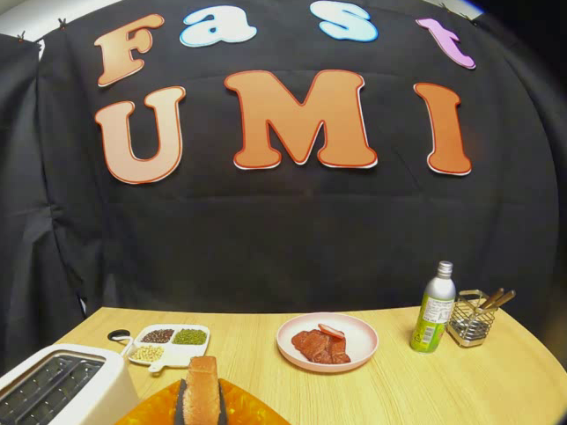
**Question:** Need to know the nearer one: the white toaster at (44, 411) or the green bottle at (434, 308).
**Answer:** the white toaster

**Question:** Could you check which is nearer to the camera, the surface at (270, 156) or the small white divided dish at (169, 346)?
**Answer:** the small white divided dish at (169, 346)

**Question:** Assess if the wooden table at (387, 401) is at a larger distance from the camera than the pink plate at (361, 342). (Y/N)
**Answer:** N

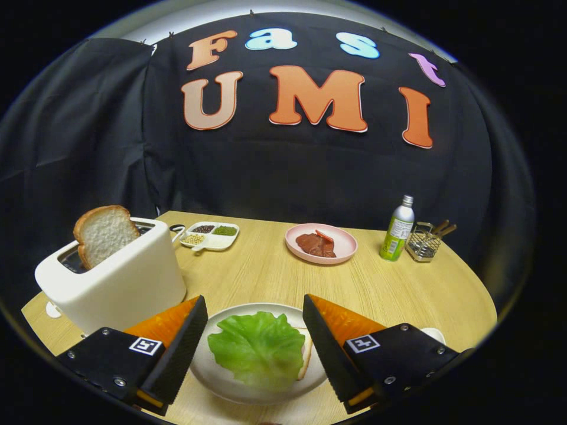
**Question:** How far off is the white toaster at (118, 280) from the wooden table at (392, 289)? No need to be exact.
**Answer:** 486 millimeters

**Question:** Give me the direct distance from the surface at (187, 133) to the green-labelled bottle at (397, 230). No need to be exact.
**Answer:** 906 millimeters

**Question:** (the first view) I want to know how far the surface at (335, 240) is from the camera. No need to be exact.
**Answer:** 746 millimeters

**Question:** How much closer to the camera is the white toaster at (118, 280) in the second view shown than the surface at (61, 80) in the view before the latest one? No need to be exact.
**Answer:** 576 millimeters

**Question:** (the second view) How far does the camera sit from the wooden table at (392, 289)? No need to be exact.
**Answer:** 352 millimeters

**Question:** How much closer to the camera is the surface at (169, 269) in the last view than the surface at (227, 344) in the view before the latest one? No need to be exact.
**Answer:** 277 millimeters

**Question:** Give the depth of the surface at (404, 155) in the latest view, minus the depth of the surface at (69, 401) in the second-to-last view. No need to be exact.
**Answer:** 479 millimeters

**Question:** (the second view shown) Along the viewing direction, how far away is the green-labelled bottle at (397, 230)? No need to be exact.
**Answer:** 438 millimeters

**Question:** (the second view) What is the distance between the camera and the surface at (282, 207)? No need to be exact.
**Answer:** 783 millimeters

